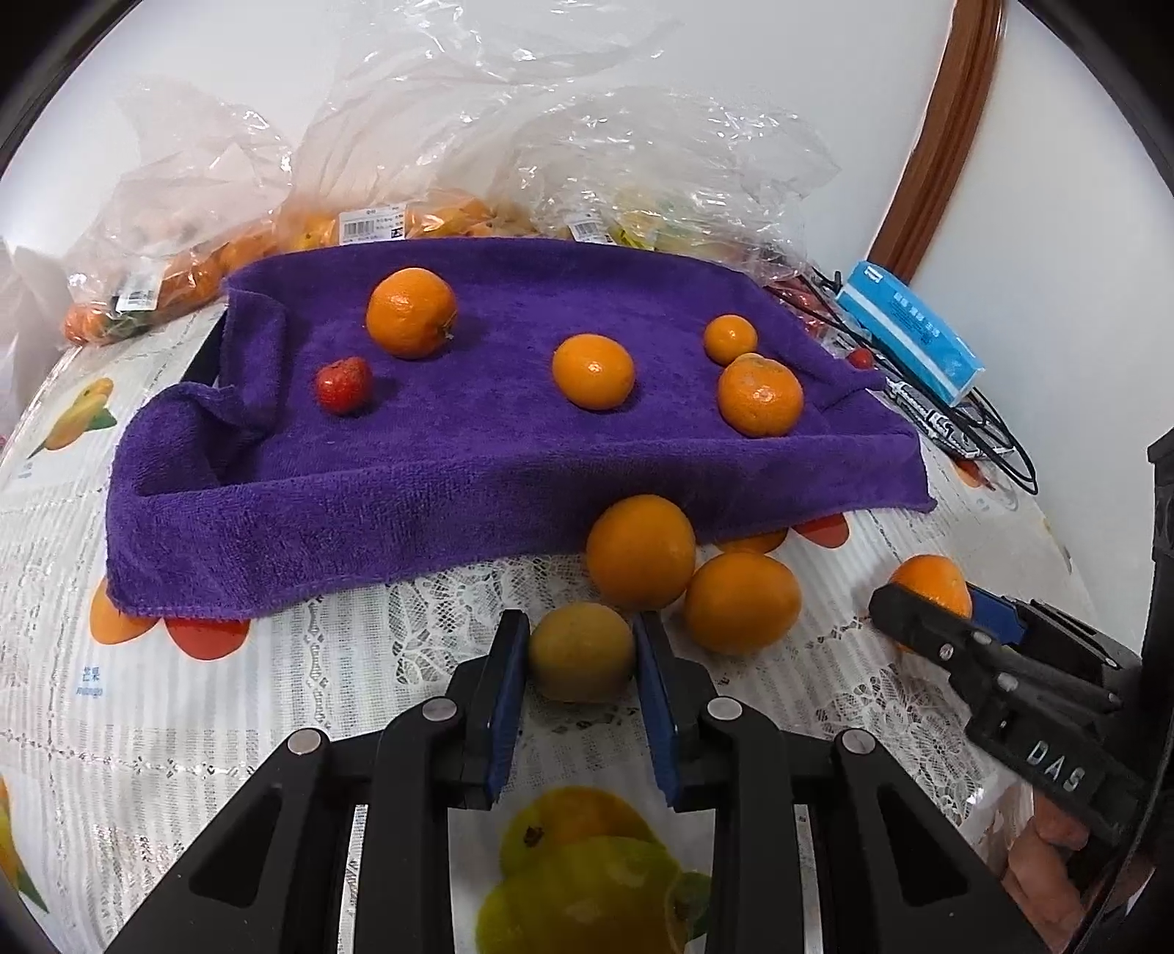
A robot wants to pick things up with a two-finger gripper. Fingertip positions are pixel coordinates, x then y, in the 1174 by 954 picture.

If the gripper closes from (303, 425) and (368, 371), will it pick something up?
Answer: Yes

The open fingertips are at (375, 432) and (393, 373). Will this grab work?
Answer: No

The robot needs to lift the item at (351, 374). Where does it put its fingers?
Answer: [[310, 437], [381, 368]]

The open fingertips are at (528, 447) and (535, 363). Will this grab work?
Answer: No

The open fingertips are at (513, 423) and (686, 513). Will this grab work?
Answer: No

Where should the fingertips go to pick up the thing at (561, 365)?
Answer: [[508, 387], [660, 404]]

